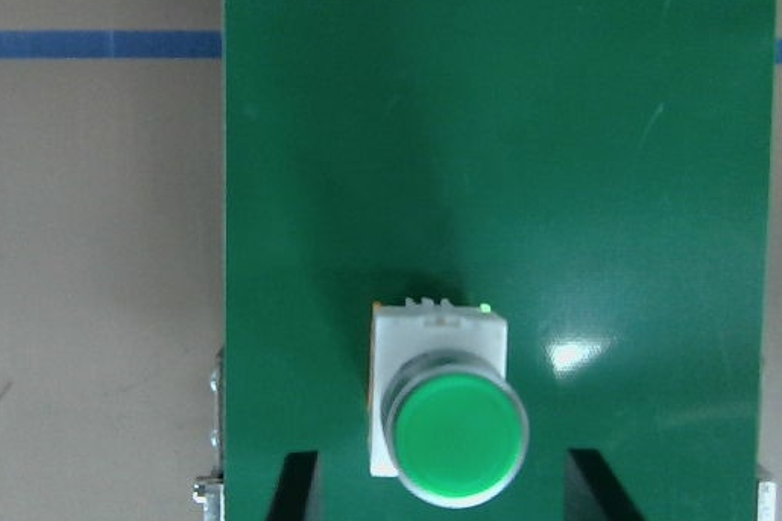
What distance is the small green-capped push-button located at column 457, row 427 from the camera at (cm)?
15.3 centimeters
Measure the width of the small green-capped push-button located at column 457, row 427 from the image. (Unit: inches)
1.2 inches
